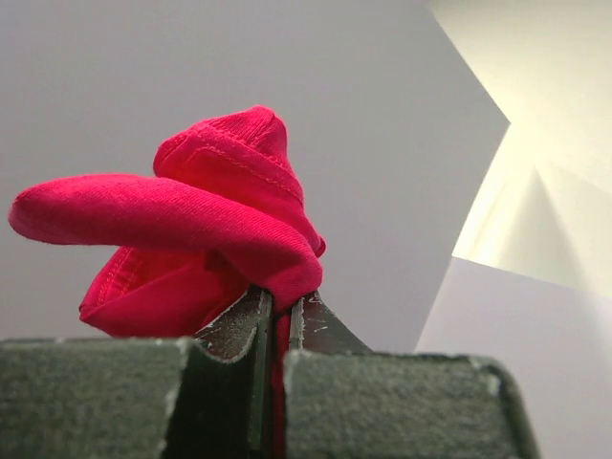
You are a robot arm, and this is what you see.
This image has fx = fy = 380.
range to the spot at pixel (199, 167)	0.11 m
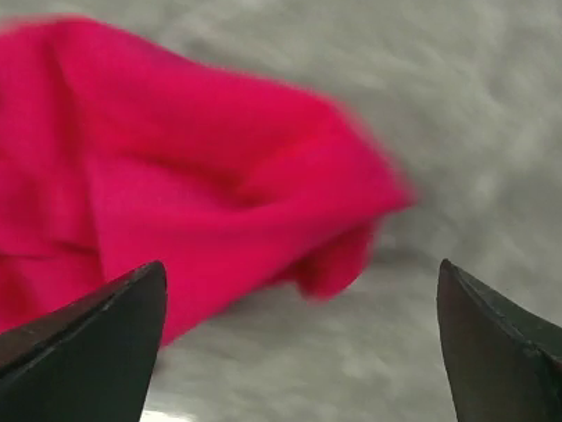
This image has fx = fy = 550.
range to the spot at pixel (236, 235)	0.28 m
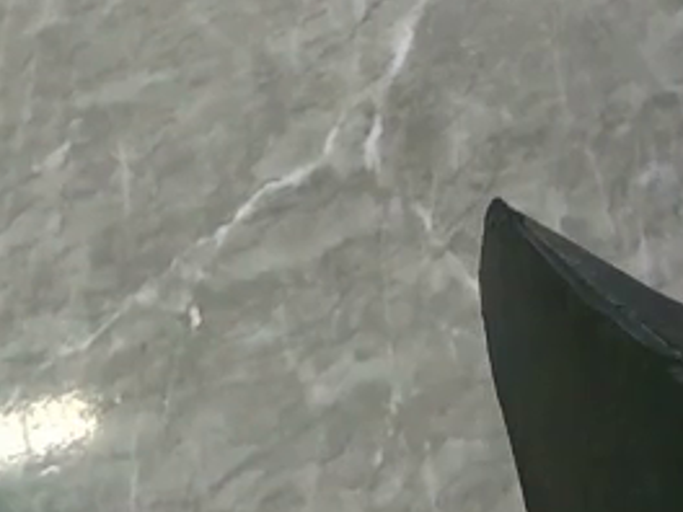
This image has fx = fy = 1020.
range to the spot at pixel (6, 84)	0.39 m
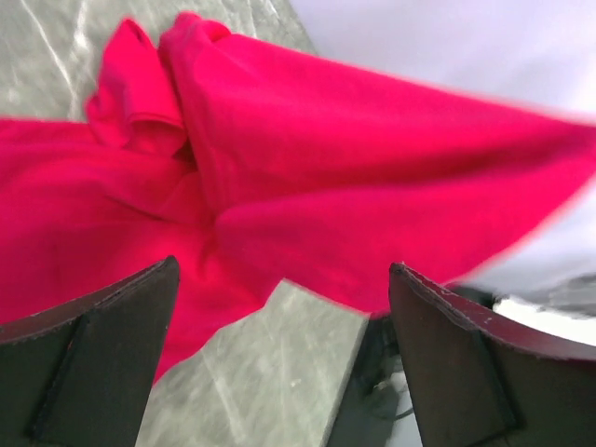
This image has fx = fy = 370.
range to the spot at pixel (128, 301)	0.10 m
